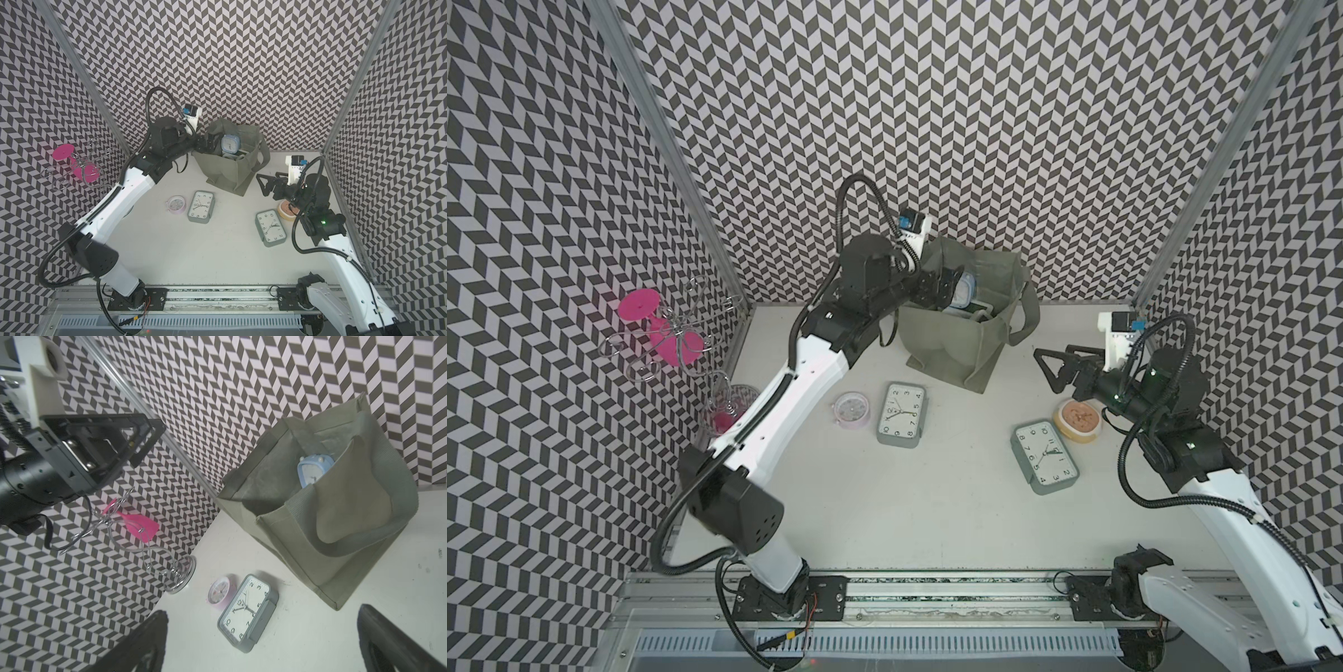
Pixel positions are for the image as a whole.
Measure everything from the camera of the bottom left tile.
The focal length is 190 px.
(1) Please report the distance between the lens and the blue alarm clock @ (314, 472).
Solution: 37.2 cm
(2) Compute the depth of the grey-green canvas bag @ (346, 499) in camera coordinates.
Solution: 23.0 cm
(3) Checking: how far is the grey-green canvas bag @ (346, 499) from the blue alarm clock @ (314, 472)?
Solution: 15.4 cm
